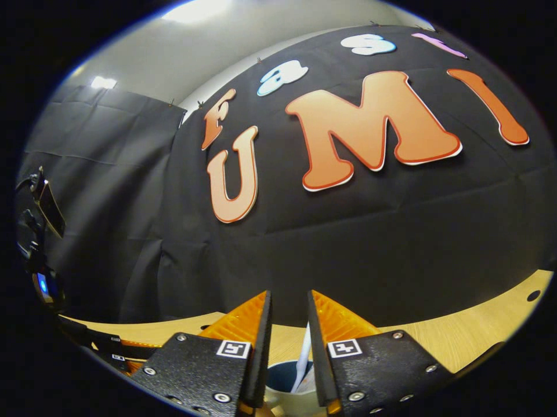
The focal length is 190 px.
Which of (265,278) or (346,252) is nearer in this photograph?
(346,252)

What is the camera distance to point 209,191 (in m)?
0.62

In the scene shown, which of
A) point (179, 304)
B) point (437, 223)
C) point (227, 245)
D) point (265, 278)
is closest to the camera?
point (437, 223)

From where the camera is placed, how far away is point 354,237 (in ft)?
1.04

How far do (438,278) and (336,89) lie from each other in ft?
1.62

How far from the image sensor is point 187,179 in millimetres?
697

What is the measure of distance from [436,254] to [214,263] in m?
0.61

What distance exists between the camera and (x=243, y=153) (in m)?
0.51

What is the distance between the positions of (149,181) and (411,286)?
0.99 meters

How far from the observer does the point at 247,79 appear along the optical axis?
56.5cm

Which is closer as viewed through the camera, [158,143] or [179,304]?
[179,304]

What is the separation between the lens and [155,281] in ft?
2.13

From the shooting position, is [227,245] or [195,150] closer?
[227,245]

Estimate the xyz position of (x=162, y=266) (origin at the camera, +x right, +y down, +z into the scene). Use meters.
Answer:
(-0.530, 0.294, 0.691)

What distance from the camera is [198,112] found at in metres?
0.77

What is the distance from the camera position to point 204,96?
0.85 m

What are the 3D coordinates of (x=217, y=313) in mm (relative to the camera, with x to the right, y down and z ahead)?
(-229, 430, 554)

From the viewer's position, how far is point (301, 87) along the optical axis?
15.76 inches

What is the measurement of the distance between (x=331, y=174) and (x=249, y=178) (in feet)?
0.74

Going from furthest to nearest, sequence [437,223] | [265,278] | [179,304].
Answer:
[179,304] → [265,278] → [437,223]

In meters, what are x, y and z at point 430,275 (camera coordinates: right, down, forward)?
(0.264, 0.132, 0.223)

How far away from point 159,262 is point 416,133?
100.3 centimetres

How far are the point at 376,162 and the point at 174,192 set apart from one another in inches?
29.47
